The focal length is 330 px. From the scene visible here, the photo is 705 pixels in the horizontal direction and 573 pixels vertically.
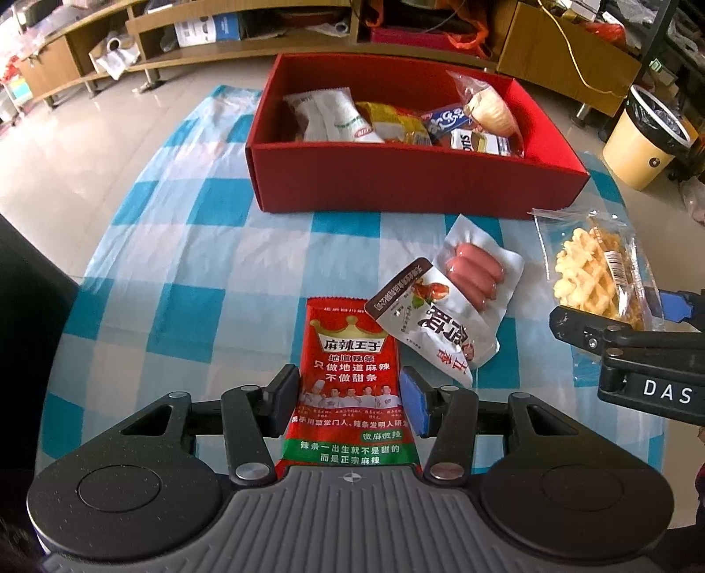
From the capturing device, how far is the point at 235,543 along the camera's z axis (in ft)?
0.131

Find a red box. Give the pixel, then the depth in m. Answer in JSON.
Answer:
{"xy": [396, 185], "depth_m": 0.238}

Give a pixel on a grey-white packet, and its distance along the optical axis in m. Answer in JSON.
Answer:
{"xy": [422, 326], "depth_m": 0.205}

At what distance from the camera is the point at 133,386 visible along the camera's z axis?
0.197 metres

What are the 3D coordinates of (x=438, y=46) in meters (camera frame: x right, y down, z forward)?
(0.238, -0.689, 0.684)

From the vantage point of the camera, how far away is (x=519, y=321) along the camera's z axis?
0.234 metres

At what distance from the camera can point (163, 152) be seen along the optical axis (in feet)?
0.970

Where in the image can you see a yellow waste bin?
(638, 136)

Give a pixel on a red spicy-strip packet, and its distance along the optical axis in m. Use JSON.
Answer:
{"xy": [350, 375], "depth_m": 0.150}

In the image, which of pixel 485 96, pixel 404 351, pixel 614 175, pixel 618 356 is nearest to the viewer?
pixel 618 356

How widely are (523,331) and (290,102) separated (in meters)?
0.302

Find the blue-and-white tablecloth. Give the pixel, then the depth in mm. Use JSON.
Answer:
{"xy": [185, 246], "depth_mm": 244}

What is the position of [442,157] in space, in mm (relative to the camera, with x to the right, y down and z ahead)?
(64, -100, 213)

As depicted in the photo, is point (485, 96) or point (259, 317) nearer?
point (259, 317)

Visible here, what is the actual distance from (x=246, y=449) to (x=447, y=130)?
0.332m

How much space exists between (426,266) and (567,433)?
16.3cm

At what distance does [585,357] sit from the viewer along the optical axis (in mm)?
223

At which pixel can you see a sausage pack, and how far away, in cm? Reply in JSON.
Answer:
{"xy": [477, 273], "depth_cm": 23.0}

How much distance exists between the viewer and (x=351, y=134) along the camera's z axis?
0.248m

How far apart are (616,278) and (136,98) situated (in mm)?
1322

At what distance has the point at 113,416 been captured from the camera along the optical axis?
18.6 centimetres

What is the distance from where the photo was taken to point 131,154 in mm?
681

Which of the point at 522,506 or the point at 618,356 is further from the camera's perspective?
the point at 618,356
